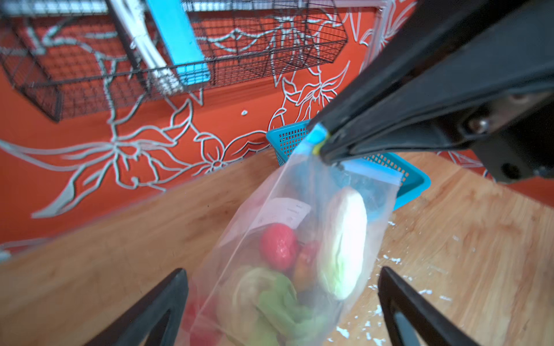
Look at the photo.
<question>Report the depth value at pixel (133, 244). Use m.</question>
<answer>around 0.424 metres</answer>
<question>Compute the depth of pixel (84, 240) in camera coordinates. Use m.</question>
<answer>around 0.429 metres</answer>
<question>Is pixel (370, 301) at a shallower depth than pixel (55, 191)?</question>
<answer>yep</answer>
